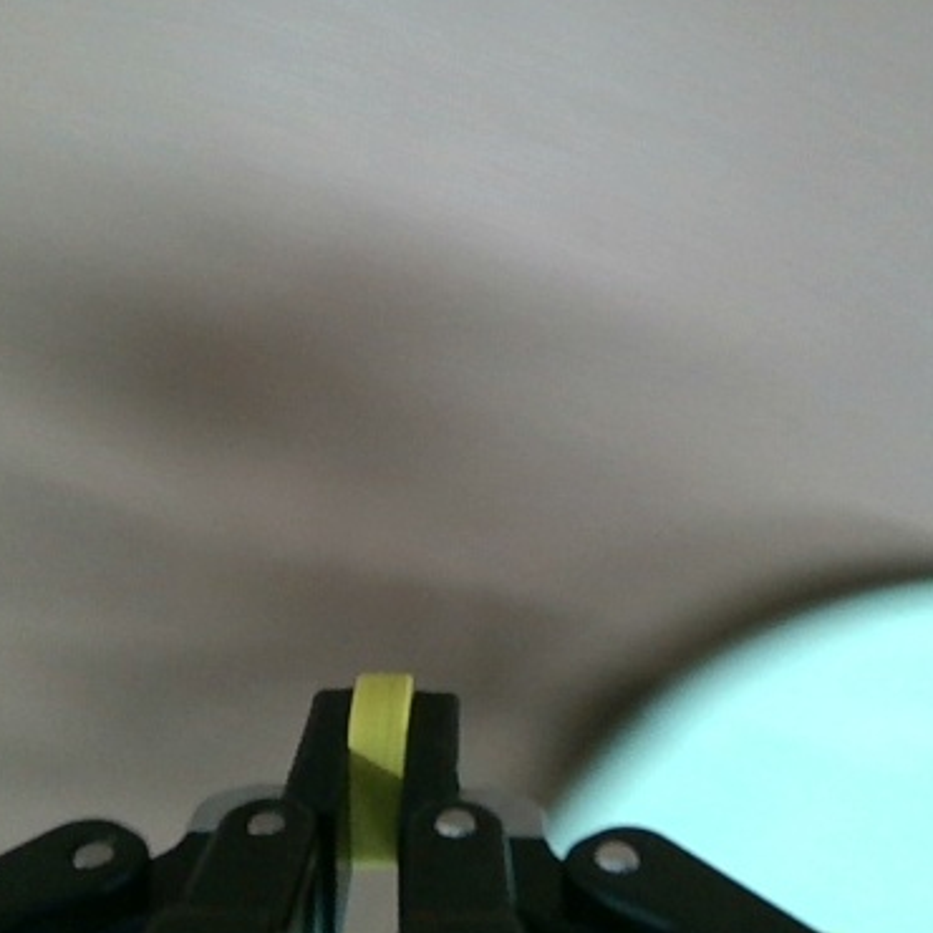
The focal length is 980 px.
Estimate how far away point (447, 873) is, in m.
0.11
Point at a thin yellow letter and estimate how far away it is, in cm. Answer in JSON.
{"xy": [376, 762], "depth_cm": 13.5}
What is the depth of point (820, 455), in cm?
21.1
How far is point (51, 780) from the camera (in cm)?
20.9
